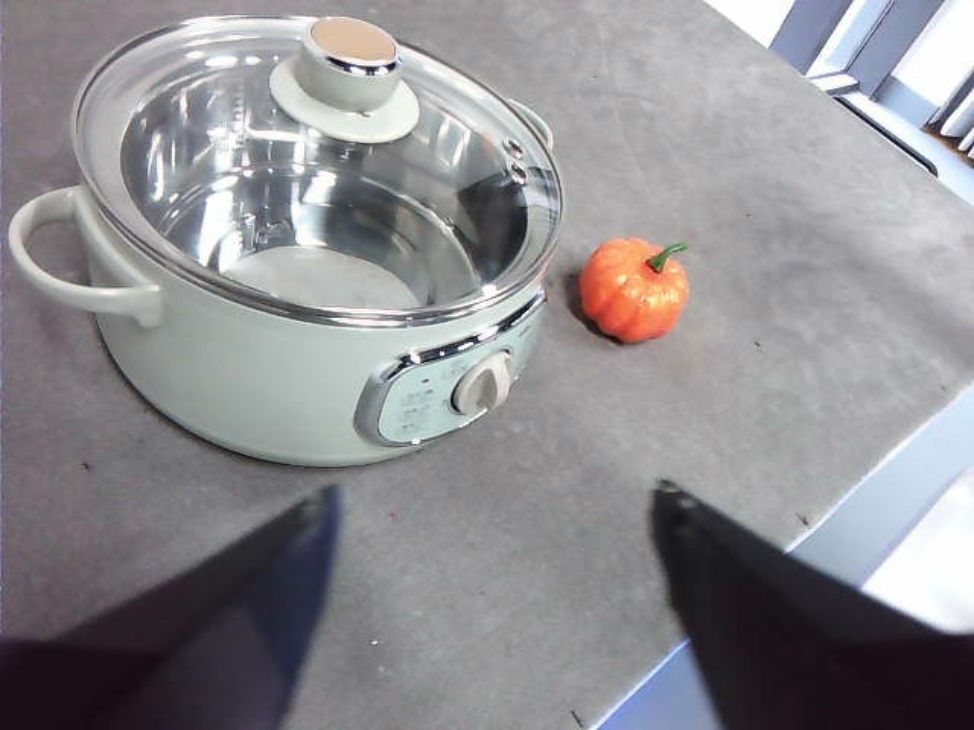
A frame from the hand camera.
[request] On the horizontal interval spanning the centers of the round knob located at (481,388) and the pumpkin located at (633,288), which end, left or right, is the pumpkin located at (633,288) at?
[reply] right
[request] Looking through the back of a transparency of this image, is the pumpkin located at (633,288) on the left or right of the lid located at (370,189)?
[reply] left
